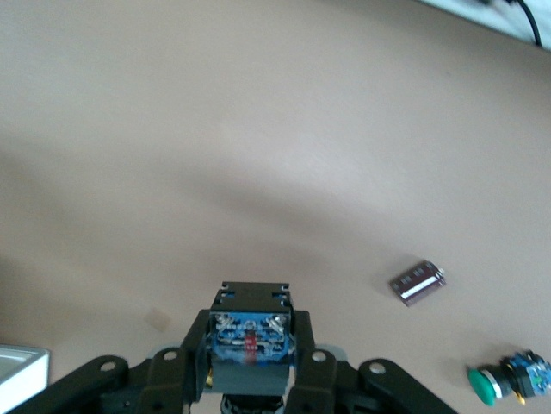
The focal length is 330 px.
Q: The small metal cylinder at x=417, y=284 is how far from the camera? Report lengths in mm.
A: Roughly 365 mm.
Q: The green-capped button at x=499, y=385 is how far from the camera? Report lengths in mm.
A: Roughly 367 mm.
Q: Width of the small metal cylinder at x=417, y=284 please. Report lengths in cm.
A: I'd say 3.2 cm.
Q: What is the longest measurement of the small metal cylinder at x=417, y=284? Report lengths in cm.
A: I'd say 5.5 cm.
